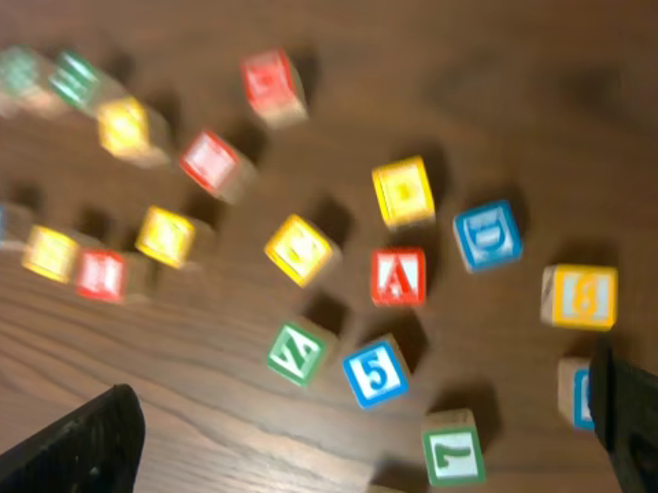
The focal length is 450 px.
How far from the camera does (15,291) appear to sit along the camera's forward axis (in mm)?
350

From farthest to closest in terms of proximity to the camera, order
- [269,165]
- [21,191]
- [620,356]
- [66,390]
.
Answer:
[21,191] → [66,390] → [269,165] → [620,356]

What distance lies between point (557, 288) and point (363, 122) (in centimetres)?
15.7

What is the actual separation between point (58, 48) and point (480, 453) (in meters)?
0.418

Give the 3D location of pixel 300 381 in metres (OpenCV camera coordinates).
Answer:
(-0.016, 0.079, 0.260)

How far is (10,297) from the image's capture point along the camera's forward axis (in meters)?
0.351

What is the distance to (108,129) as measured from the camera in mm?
305

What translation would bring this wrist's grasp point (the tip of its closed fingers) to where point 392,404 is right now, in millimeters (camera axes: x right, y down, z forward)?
(36, 65, 182)

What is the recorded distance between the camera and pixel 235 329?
306 millimetres

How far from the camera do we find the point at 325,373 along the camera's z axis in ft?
0.947

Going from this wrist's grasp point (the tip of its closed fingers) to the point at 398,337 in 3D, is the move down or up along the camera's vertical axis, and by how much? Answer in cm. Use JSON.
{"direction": "down", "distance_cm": 2.3}

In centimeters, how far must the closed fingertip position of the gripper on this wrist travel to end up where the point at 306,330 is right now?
17.0

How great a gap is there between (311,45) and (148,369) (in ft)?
0.832

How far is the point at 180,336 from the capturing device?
315 mm

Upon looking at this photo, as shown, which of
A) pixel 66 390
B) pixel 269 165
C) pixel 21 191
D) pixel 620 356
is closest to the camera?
pixel 620 356

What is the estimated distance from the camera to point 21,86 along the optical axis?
32.6 cm

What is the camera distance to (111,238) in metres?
0.334

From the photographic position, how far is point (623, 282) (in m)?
0.251

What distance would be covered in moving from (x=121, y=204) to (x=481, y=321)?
26.6 cm

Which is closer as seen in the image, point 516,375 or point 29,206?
point 516,375

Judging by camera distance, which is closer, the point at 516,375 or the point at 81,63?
the point at 516,375

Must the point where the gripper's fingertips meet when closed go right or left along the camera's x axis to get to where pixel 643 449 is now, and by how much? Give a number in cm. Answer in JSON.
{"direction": "right", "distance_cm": 5.3}

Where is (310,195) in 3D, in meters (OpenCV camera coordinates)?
(-0.012, -0.035, 0.300)

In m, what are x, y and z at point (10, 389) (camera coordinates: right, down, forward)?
(-0.239, 0.108, 0.345)

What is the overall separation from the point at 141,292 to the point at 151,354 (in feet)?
0.144

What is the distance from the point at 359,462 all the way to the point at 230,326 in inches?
4.79
